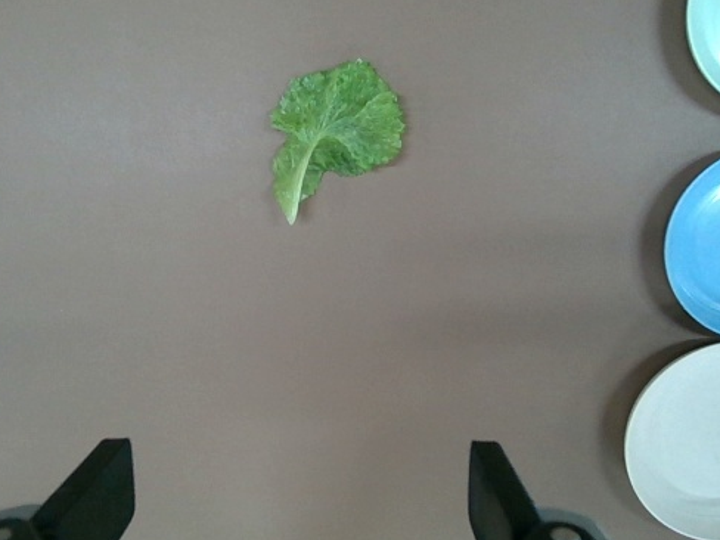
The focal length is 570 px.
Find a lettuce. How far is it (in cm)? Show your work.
Pixel: (340, 117)
Edges: (273, 164), (390, 89)
Span in the image = √((390 - 273)² + (164 - 89)²) = 139 px
Real span ≈ 13.9 cm
Depth = focal length · real span / span in the image = 570 · 13.9 / 139 = 57.0 cm
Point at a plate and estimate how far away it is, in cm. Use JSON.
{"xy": [713, 443], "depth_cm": 61.3}
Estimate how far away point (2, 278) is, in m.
0.617
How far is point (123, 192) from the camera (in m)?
0.599
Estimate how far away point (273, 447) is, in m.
0.636
